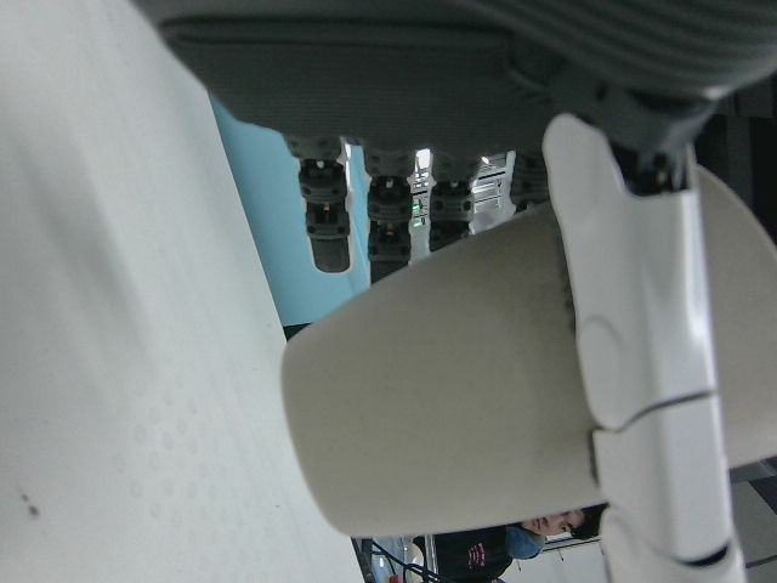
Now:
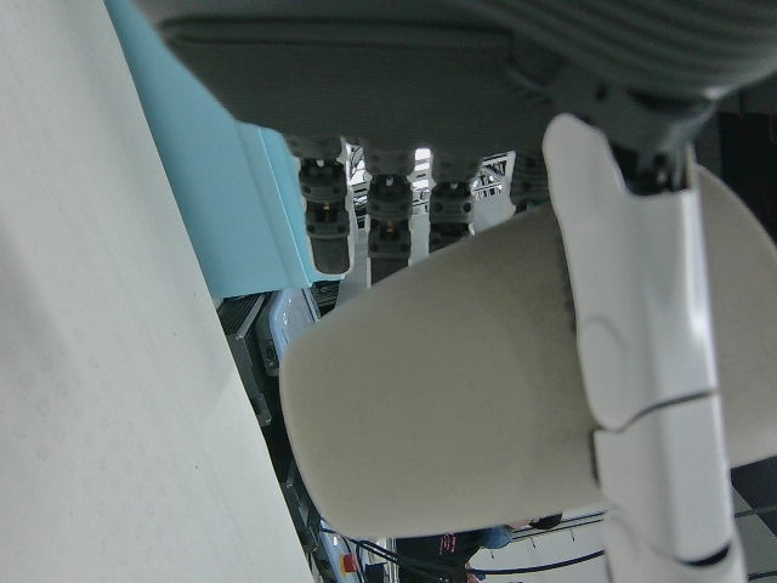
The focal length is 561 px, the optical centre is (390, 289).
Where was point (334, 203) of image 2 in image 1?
on the gripper
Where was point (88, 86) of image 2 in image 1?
[178, 125]
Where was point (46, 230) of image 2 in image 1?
[153, 278]
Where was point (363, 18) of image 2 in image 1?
on the gripper
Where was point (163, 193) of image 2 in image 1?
[241, 227]
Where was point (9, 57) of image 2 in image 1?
[116, 105]
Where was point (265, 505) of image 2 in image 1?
[333, 538]
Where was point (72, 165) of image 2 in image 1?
[170, 209]
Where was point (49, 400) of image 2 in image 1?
[161, 454]
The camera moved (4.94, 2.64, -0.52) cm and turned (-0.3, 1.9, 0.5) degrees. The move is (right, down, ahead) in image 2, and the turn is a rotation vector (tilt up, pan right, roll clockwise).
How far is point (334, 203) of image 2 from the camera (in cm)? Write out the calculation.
In image 1: it moves with the camera, so can't triangulate
Depth ≈ 18.0 cm
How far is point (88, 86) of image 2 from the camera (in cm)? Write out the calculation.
In image 1: (178, 125)
Lens distortion: small
Without the rotation = (178, 125) rotated by (0.3, -1.9, -0.5) degrees = (155, 122)
Shift in x = 155 - 88 = 67 px
Pixels from centre = 155 - 390 = -235 px
Depth = (focal length × move right - pixels from centre × move ahead) / shift = (561 × 4.94 - (-235) × (-0.52)) / 67 = (2771.34 - 122.2) / 67 = 2649.14 / 67 = 39.5 cm
